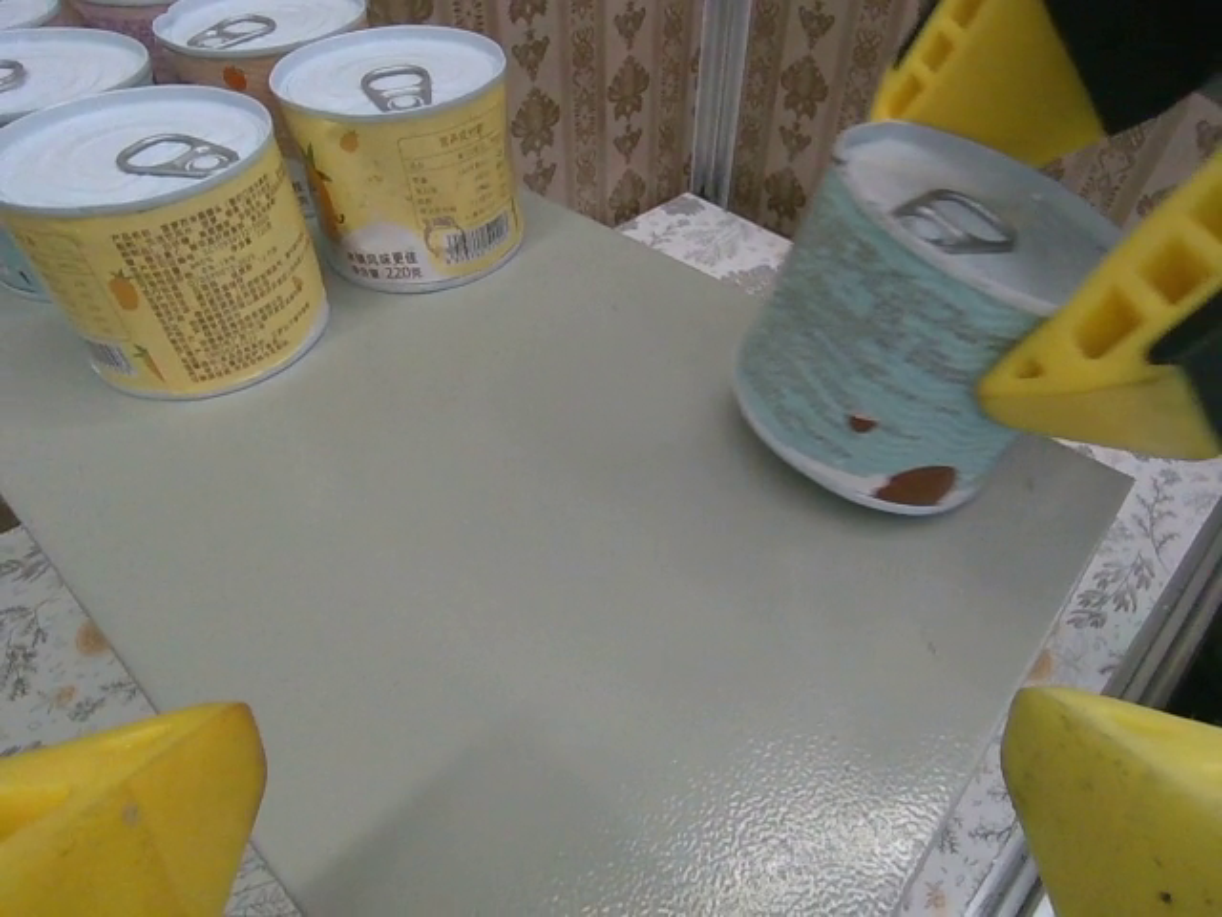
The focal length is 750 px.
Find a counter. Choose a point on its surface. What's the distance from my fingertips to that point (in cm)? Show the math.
Where the fingertips would meet: at (631, 732), depth ≈ 9.4 cm
Counter: at (533, 574), depth ≈ 17.9 cm
Ahead = object depth − fingertip depth = 17.9 − 9.4 = 8.5 cm
Right of the fingertips ≈ -2.2 cm
Down from the fingertips ≈ -0.7 cm
Straight-line distance = √(ahead² + right² + down²) = √(8.5² + (-2.2)² + (-0.7)²) = 8.8 cm
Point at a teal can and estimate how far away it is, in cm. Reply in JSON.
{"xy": [871, 363], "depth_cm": 15.6}
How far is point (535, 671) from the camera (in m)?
0.161
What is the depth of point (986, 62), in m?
0.172
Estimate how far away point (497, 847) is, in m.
0.137
